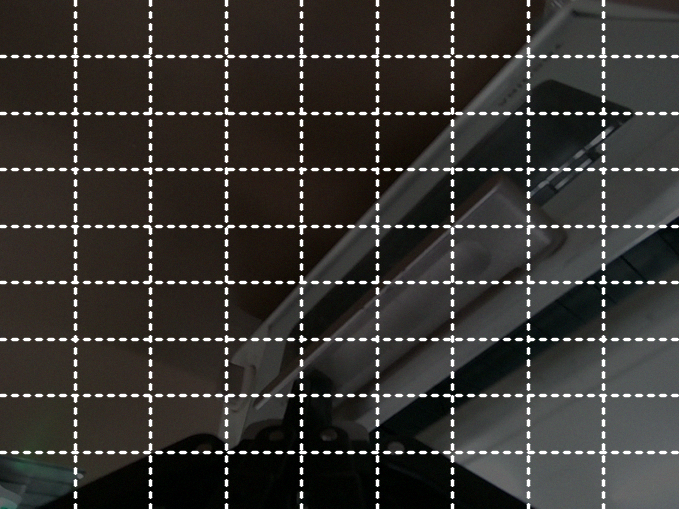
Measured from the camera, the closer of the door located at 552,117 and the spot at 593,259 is the spot at 593,259.
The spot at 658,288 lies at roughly 12 cm from the camera.
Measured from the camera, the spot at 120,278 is 34 cm away.
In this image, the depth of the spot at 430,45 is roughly 25 cm.
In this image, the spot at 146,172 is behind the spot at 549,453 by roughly 13 cm.
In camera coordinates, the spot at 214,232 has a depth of 32 cm.
